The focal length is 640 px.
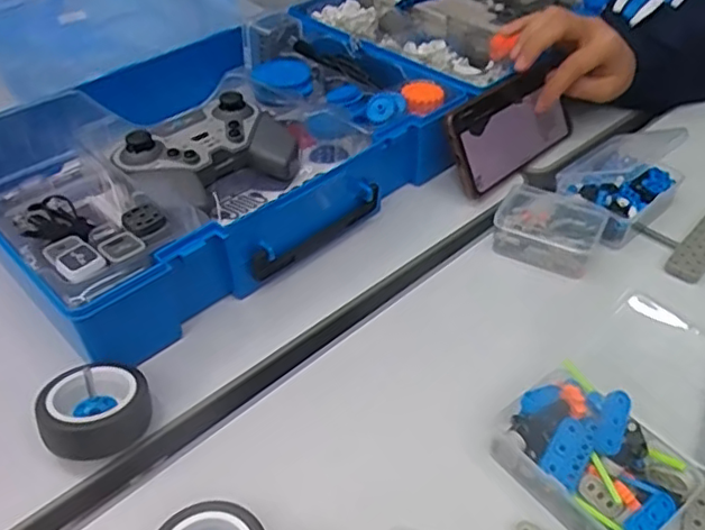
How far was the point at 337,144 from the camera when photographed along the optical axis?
55.0 cm

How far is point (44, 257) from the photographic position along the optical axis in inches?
15.25

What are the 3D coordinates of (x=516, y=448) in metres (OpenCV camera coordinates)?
(0.088, 0.098, 0.339)

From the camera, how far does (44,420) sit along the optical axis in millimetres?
339

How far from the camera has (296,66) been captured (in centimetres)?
58.2

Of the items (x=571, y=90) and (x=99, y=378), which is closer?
(x=99, y=378)

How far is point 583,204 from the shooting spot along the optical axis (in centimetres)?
49.8

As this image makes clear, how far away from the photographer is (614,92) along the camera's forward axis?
0.578 m

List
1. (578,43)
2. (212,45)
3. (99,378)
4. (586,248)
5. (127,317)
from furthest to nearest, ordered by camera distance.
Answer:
(212,45) > (578,43) > (586,248) > (127,317) > (99,378)

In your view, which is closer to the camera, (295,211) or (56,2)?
(295,211)

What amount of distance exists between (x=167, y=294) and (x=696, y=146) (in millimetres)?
494

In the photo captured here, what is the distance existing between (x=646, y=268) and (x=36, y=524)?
1.413 feet

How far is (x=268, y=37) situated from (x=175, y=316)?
0.293 m

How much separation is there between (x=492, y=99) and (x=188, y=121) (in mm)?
256

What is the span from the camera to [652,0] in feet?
1.987

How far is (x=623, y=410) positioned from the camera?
1.132 feet

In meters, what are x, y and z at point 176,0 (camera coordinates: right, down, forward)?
(-0.196, -0.294, 0.709)

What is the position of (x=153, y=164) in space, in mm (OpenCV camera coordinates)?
(-153, -77, 489)

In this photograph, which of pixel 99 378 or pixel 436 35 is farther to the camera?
pixel 436 35

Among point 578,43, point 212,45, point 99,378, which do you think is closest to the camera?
point 99,378

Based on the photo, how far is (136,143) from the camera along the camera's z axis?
0.487 m

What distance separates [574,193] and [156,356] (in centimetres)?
33.8

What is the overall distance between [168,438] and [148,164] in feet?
0.711
